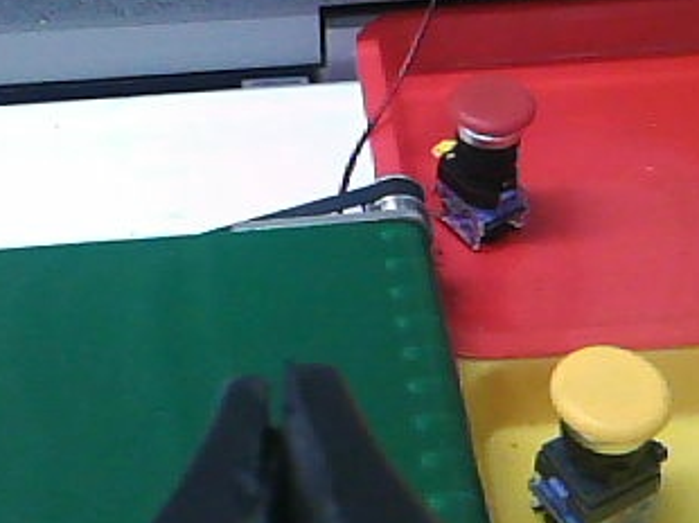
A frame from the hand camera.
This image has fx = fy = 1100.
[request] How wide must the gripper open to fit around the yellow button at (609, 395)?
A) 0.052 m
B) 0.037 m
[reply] B) 0.037 m
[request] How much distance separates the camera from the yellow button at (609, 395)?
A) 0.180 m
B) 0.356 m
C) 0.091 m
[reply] B) 0.356 m
